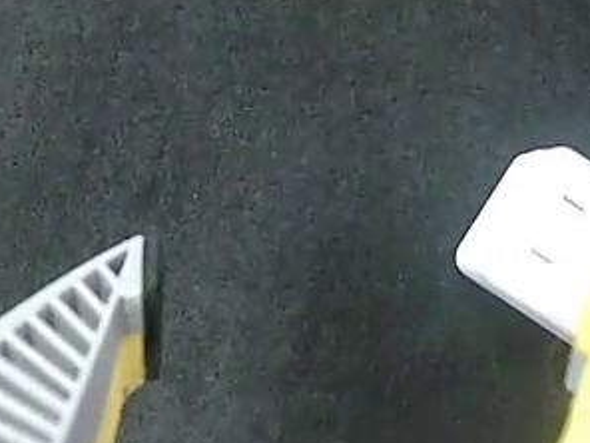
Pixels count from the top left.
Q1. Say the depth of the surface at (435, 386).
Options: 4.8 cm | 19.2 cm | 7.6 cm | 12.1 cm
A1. 19.2 cm

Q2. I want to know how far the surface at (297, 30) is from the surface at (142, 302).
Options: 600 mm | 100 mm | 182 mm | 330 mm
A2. 100 mm

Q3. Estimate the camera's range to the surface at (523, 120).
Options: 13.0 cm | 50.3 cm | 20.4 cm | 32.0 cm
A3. 20.4 cm

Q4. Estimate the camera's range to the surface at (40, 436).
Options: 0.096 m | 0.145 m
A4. 0.096 m

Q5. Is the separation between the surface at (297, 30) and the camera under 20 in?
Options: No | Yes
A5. Yes

